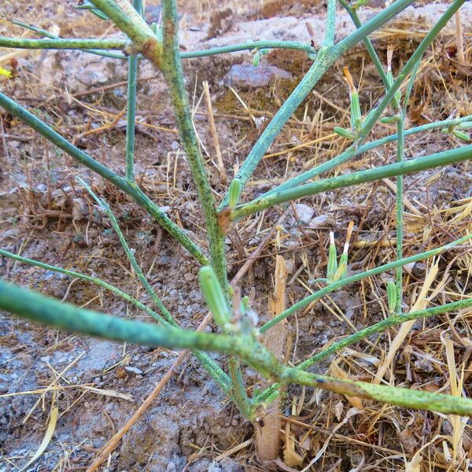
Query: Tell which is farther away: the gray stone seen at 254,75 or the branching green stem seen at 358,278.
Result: The gray stone is more distant.
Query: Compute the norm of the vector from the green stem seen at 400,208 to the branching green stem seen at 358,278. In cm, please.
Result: It comes to 5.5 centimetres.
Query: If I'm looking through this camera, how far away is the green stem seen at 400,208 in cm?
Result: Looks like 33.7 centimetres.
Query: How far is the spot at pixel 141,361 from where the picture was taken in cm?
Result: Roughly 44.7 centimetres.
